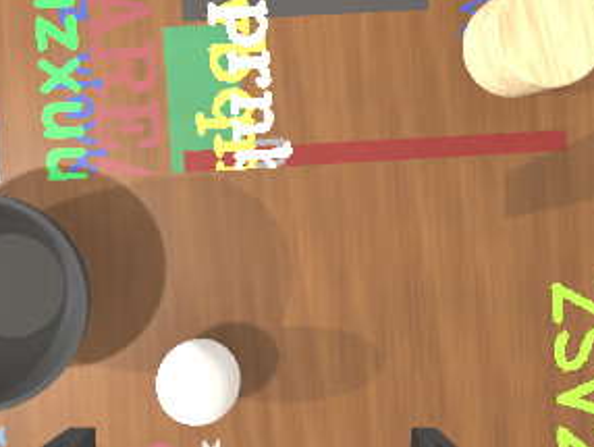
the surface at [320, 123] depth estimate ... 11.9 inches
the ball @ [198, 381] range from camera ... 10.9 inches
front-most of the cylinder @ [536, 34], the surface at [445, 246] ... The cylinder @ [536, 34]
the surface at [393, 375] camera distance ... 12.5 inches
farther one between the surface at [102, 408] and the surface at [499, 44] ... The surface at [102, 408]
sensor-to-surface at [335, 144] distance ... 12.0 inches
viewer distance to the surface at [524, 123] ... 12.0 inches
